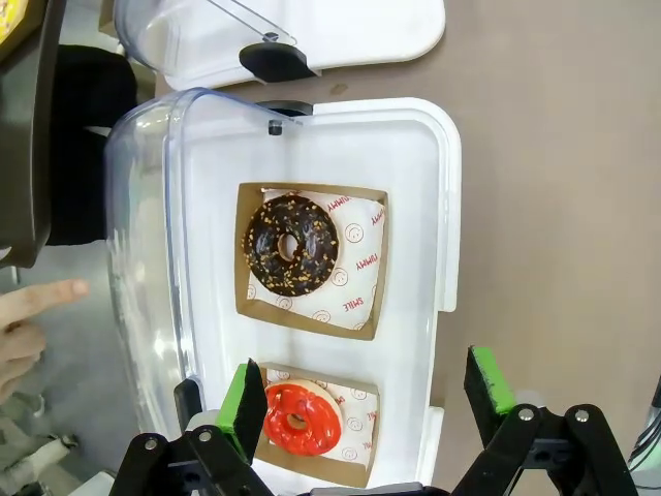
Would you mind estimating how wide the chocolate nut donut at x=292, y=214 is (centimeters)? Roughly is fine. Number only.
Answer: 9
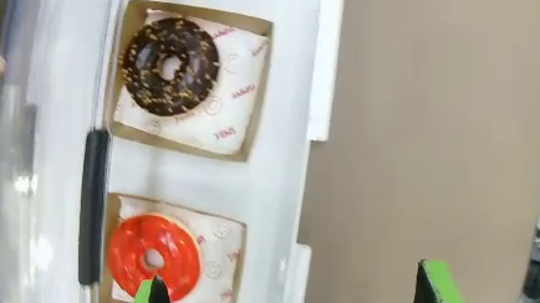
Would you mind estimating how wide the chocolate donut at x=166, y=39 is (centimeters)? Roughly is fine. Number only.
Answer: 9
